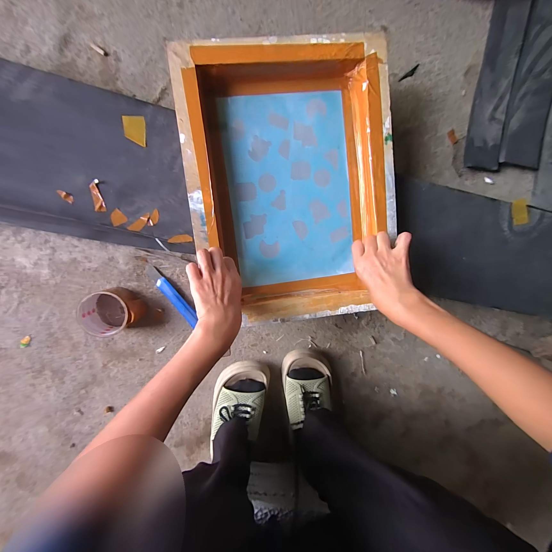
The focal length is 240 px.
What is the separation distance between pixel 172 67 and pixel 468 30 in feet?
1.842

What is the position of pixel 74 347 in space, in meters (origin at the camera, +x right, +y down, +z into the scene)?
(-0.394, 0.140, 0.464)

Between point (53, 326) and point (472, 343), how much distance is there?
2.208 feet

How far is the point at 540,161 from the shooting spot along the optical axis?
0.476 metres

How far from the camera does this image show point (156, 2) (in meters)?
0.405

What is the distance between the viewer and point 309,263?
0.411 meters

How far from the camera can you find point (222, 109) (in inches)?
14.81

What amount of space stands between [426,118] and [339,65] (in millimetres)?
229

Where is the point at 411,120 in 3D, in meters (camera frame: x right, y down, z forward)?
(0.272, -0.312, 0.474)

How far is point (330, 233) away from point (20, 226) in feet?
1.794

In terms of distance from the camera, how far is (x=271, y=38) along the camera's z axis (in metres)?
0.341

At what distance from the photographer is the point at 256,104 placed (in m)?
0.377

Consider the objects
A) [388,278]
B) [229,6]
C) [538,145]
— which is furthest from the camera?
[538,145]

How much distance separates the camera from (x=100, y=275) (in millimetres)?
449

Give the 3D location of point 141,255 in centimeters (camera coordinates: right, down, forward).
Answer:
(-25.5, -3.9, 45.0)

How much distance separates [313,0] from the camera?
1.401ft

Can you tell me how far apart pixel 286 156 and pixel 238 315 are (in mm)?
270

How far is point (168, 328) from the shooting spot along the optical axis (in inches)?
18.73

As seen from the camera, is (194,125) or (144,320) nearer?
(194,125)

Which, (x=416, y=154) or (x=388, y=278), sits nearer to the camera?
(x=388, y=278)

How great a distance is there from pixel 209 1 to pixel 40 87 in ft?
1.022

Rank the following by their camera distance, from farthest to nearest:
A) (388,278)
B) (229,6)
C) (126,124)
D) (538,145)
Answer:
(538,145)
(229,6)
(126,124)
(388,278)

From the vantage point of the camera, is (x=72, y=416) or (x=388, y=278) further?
(x=72, y=416)
